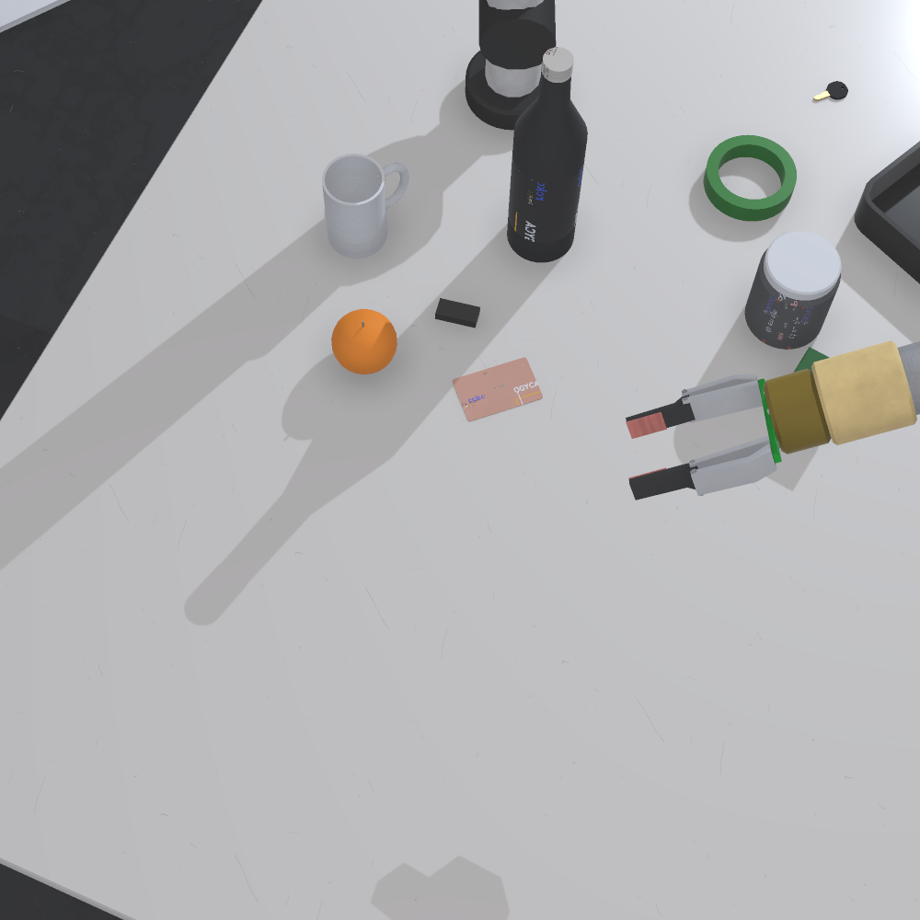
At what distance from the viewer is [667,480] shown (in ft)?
4.628

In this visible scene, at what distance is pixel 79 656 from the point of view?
1634mm

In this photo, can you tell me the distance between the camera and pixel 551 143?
1661mm

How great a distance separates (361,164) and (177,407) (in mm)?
330

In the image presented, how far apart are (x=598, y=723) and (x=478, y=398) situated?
37.7 cm

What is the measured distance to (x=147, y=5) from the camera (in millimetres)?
2863

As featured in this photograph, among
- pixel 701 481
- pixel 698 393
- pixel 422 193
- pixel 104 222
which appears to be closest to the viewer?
pixel 701 481

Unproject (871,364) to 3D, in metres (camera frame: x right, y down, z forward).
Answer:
(0.347, -0.080, 1.387)

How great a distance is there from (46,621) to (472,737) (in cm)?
44.2

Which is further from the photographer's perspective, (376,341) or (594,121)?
(594,121)

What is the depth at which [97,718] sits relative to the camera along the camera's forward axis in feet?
5.269

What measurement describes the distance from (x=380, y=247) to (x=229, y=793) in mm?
633

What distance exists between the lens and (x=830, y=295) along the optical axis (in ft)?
5.633

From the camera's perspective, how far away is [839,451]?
5.725 feet

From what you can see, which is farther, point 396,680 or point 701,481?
point 396,680

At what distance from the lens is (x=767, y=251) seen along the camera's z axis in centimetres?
171.9

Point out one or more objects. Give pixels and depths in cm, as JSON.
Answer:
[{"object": "card", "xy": [497, 389], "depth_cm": 177.1}]

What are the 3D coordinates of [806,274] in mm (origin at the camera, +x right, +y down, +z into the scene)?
(359, -192, 1706)
